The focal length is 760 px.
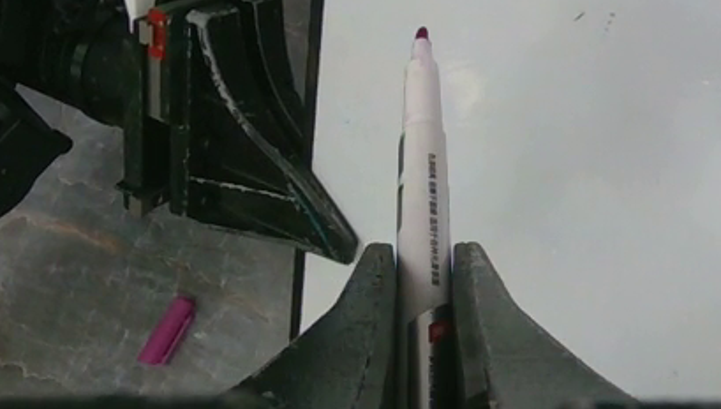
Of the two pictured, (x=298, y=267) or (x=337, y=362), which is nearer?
(x=337, y=362)

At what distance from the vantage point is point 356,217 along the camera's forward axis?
1.100 feet

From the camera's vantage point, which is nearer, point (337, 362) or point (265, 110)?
point (337, 362)

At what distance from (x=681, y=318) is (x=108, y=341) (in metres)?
0.326

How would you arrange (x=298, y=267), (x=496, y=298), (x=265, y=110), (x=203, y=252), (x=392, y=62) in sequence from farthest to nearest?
(x=203, y=252), (x=298, y=267), (x=265, y=110), (x=392, y=62), (x=496, y=298)

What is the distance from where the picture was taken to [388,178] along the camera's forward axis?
0.324 m

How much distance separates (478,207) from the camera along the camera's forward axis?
314 mm

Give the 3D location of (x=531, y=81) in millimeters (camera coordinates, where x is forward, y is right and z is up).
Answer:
(277, 64, 46)

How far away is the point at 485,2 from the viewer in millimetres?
275

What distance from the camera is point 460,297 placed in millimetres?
115

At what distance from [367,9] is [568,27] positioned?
8.1 cm

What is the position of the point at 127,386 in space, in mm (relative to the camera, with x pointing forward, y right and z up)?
(451, -130, -103)

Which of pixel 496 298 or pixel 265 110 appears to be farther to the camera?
pixel 265 110

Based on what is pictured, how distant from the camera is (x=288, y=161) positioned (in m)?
0.320

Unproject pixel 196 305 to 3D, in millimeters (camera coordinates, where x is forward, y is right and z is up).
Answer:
(455, -93, -58)

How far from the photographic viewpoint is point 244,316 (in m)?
0.445

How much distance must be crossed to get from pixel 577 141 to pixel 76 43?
0.717 feet

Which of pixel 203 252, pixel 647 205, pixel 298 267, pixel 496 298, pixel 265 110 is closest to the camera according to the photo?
pixel 496 298

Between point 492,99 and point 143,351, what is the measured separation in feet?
0.864

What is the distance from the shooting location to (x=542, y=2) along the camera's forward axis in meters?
0.263

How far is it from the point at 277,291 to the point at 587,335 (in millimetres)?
195

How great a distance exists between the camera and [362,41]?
30.5 cm

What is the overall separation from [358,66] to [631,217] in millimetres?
124
